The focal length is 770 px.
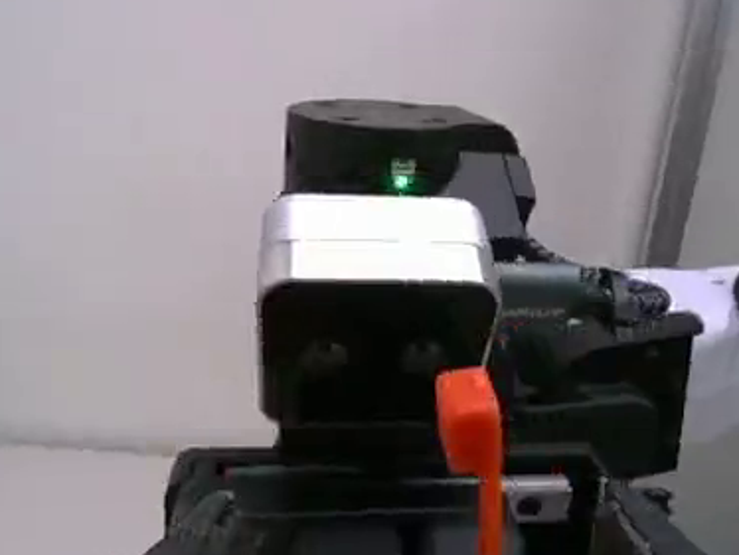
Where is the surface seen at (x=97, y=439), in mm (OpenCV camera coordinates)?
(-344, 205, 1007)

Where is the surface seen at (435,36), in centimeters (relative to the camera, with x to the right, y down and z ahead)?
(7.3, -26.7, 84.0)

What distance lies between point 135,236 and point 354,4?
36.8 cm

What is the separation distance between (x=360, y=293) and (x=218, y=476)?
0.200 feet

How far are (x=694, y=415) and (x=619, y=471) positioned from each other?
50 mm

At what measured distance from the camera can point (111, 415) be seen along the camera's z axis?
0.99 meters

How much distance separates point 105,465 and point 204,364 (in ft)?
0.56

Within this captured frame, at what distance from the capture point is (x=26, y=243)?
922mm

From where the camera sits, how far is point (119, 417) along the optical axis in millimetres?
996

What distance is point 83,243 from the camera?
922mm

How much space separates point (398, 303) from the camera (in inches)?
5.46

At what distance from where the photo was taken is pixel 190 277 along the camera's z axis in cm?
93.6

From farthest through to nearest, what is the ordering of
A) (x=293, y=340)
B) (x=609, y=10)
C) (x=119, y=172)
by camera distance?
(x=119, y=172), (x=609, y=10), (x=293, y=340)

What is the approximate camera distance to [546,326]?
26.5cm

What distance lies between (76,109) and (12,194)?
127mm

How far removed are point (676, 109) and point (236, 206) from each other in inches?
20.23

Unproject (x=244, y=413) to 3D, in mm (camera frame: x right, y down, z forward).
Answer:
(-157, 171, 992)

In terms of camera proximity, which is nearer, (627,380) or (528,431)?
(528,431)

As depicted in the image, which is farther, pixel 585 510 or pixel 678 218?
pixel 678 218

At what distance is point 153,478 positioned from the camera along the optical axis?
955 mm

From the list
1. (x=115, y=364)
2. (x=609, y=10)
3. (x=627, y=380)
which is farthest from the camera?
(x=115, y=364)

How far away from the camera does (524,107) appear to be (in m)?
0.86

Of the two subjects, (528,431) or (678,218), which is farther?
(678,218)
